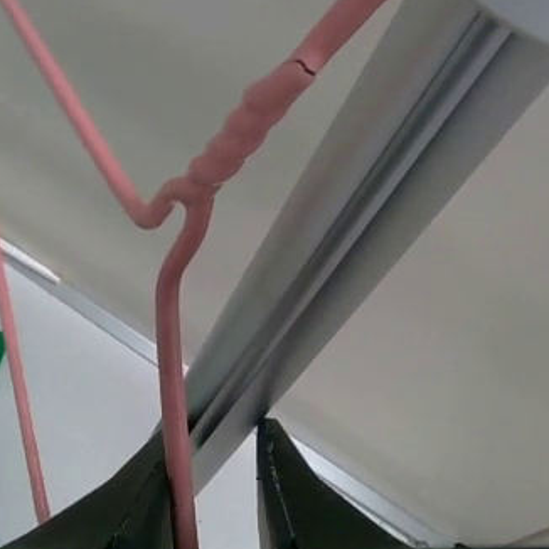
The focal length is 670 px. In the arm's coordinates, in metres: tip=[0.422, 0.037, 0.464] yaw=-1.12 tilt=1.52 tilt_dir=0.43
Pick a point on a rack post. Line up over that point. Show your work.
Rack post: pixel (378, 228)
Spot straight below the gripper: (222, 436)
Offset right in the picture ≈ -0.002 m
Offset up in the picture ≈ -0.002 m
Picture right, in the arm's axes = (cos(yaw), sin(yaw)) = (cos(-1.12), sin(-1.12)) = (0.436, -0.900)
Picture up, in the arm's axes = (-sin(yaw), cos(yaw)) = (0.900, 0.436)
Move = offset right * picture right + offset up * picture up = -0.002 * (0.436, -0.900) + (-0.002) * (0.900, 0.436) = (-0.003, 0.001) m
Goal = tip + move = (0.422, 0.037) + (-0.003, 0.001) = (0.419, 0.038) m
Length of the move = sqrt((-0.003)^2 + 0.001^2) = 0.003 m
Lined up before moving (within 0.02 m)? 0.003 < 0.02, so yes
